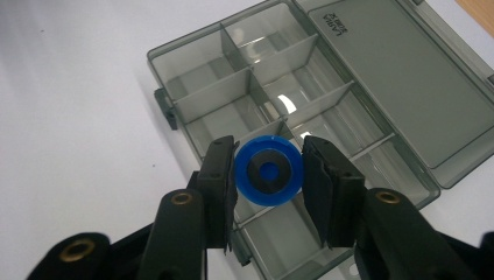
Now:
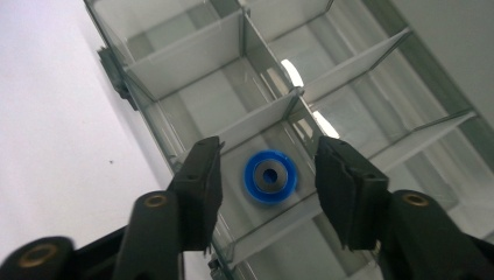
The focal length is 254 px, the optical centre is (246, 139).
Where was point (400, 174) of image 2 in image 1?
hidden
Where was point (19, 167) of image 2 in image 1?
[88, 168]
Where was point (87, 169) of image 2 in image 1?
[137, 170]
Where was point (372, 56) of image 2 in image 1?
[332, 96]
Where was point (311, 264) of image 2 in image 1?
[294, 239]
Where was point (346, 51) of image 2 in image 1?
[319, 91]
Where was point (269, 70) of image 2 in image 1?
[265, 104]
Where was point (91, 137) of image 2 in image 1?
[139, 148]
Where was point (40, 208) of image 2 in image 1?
[102, 197]
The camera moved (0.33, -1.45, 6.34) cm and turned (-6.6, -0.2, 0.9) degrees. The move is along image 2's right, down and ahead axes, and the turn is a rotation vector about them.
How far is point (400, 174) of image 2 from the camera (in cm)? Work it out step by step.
Match in image 1: hidden, so can't triangulate
Depth by eye ≈ 14.7 cm
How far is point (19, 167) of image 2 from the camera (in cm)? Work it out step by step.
Match in image 1: (88, 168)
Lens distortion: small
Without the rotation = (88, 168) rotated by (6.6, 0.2, -0.9) degrees = (91, 141)
Shift in x = 91 - 19 = 72 px
Pixels from centre = 91 - 246 = -155 px
Depth = (focal length × move right - pixels from centre × move ahead) / shift = (254 × 0.33 - (-155) × 6.34) / 72 = (83.82 - (-982.7)) / 72 = 1066.52 / 72 = 14.8 cm
